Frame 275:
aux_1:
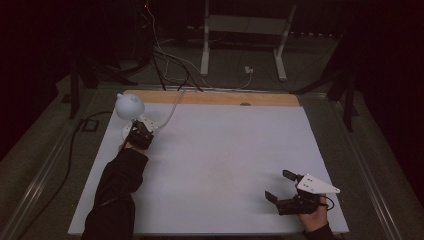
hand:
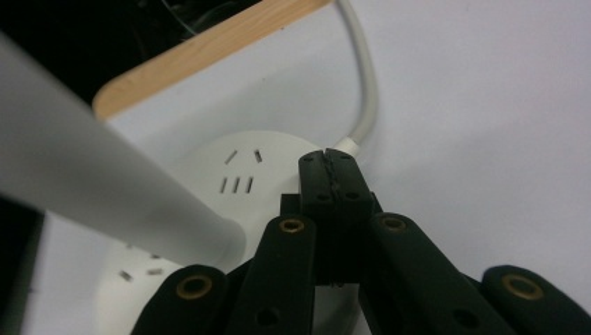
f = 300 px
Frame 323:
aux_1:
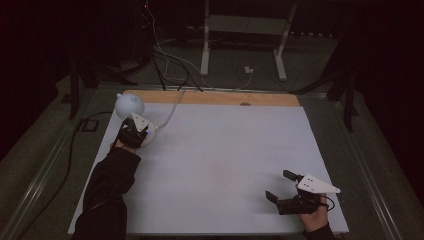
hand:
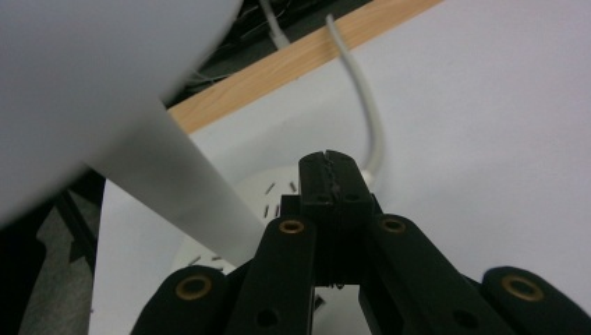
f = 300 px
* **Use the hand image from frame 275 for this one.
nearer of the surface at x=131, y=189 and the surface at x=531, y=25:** The surface at x=131, y=189.
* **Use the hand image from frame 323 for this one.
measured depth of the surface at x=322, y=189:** 3.3 inches.
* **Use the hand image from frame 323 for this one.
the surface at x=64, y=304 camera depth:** 42.9 inches.
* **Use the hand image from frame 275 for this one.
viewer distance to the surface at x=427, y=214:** 5.0 inches.
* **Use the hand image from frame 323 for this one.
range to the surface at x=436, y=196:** 6.7 inches.
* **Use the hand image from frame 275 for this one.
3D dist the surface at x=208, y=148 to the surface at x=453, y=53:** 5.6 inches.
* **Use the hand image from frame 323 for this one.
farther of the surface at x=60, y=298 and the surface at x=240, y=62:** The surface at x=240, y=62.
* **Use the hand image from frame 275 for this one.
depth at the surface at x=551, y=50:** 5.8 inches.
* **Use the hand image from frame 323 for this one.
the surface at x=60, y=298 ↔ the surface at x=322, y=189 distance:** 56.6 inches.
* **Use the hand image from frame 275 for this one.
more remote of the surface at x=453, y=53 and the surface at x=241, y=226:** The surface at x=453, y=53.
